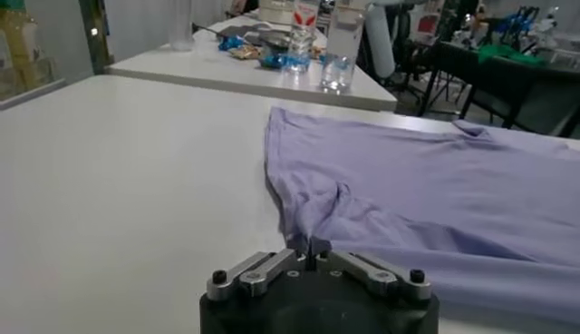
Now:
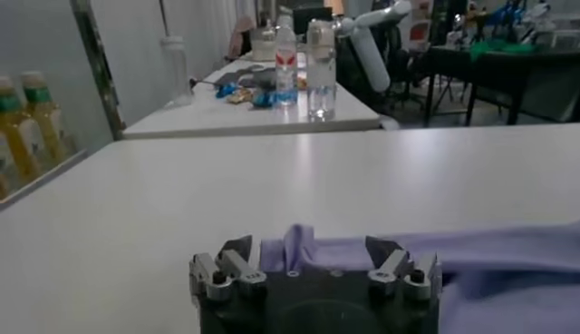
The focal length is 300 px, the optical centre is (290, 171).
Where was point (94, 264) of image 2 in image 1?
[63, 216]
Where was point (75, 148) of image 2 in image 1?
[52, 75]
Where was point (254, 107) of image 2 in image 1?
[261, 66]
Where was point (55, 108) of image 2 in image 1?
[30, 21]
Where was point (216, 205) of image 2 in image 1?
[218, 166]
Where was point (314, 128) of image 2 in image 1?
[325, 99]
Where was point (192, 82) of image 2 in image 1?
[194, 27]
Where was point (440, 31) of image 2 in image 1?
[449, 27]
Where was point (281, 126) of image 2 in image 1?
[289, 91]
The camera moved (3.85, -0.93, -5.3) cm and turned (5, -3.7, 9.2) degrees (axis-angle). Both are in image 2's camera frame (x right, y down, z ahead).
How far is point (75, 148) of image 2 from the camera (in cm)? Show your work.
Match in image 1: (52, 75)
Lens distortion: small
Corrected for the turn = (52, 75) rotated by (-5, 3.7, -9.2) degrees = (77, 142)
Disparity in y = 142 - 148 = -6 px, too small to triangulate
Estimated depth ≈ 70.2 cm
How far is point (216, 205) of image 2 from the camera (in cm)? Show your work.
Match in image 1: (218, 166)
Lens distortion: small
Corrected for the turn = (218, 166) rotated by (-5, 3.7, -9.2) degrees = (240, 202)
Disparity in x = 240 - 216 = 24 px
Pixels from centre = 240 - 290 = -50 px
Depth = (focal length × move right - pixels from centre × move ahead) / disparity = (300 × 3.85 - (-50) × (-5.3)) / 24 = (1155 - 265) / 24 = 890 / 24 = 37.1 cm
